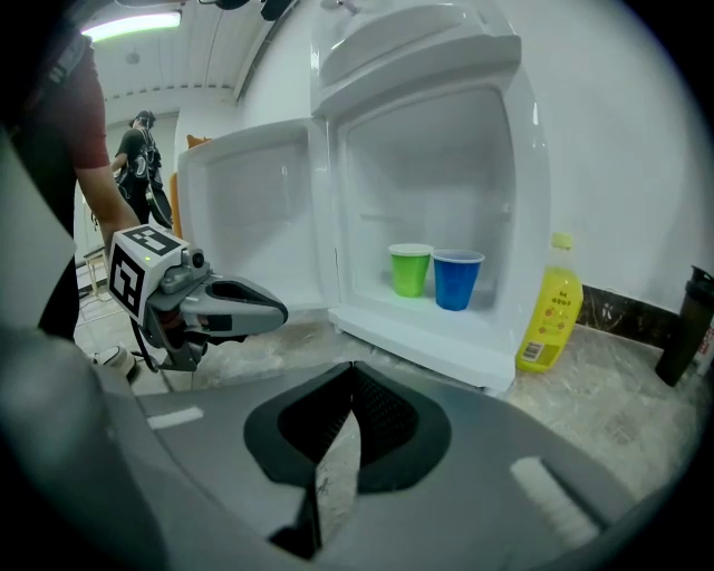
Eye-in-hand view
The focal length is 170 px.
**Question:** What's the depth of pixel [474, 194] in this frame in inches?
**Answer:** 10.2 inches

**Question:** For this image, determine the depth of pixel [507, 293]. (Unit: inches)
**Answer:** 6.3 inches

**Question:** Distance between pixel [225, 323] and pixel [399, 178] please
(Unit: inches)
**Answer:** 16.4 inches

**Question:** Depth to pixel [453, 151], please. (Unit: inches)
**Answer:** 10.0 inches

